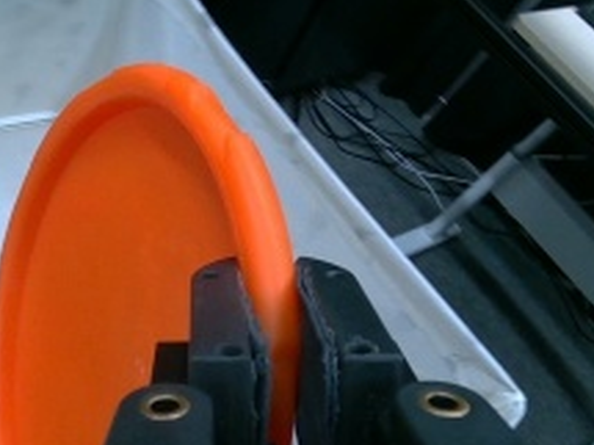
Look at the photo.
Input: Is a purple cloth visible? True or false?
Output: False
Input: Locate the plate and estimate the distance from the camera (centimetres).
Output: column 120, row 349, 19.2 cm
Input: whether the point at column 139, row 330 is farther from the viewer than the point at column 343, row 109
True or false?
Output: False
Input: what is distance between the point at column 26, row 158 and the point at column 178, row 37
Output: Approx. 18.4 cm
